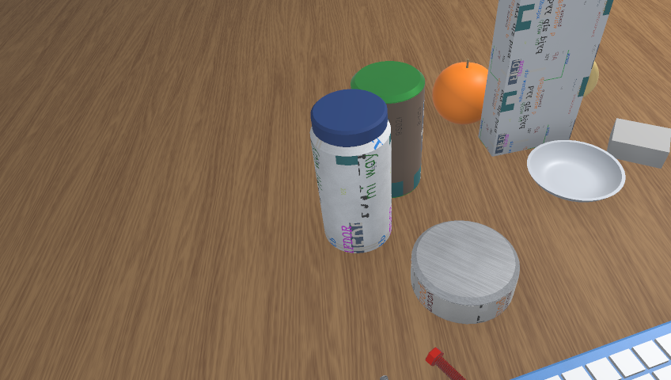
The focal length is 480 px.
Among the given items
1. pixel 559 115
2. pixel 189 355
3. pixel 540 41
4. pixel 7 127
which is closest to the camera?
pixel 189 355

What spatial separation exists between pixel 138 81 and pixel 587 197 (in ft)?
1.986

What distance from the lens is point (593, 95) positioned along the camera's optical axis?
587mm

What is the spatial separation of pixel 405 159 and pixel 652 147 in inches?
9.87

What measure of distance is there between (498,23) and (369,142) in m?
0.197

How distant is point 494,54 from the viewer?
46.7cm

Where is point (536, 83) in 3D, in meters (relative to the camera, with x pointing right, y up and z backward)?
(0.194, 0.103, -0.467)

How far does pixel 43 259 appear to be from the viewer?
47.2 cm

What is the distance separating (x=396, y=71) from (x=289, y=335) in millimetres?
245

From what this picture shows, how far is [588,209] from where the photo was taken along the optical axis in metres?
0.458

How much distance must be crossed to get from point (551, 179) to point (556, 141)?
45mm

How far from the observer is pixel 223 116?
2.039ft

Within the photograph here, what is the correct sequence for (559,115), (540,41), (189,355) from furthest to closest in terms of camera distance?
(559,115), (540,41), (189,355)

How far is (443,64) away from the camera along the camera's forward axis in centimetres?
66.7

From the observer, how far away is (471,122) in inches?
21.53

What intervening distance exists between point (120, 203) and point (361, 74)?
0.961 feet

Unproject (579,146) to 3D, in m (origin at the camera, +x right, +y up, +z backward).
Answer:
(0.251, 0.044, -0.498)

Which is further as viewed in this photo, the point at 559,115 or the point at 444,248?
the point at 559,115

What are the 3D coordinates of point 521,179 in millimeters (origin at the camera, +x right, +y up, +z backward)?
(190, 11, -495)

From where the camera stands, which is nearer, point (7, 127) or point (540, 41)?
point (540, 41)

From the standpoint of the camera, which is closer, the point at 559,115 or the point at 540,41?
the point at 540,41

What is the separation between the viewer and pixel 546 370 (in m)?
0.338

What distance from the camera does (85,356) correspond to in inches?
15.45
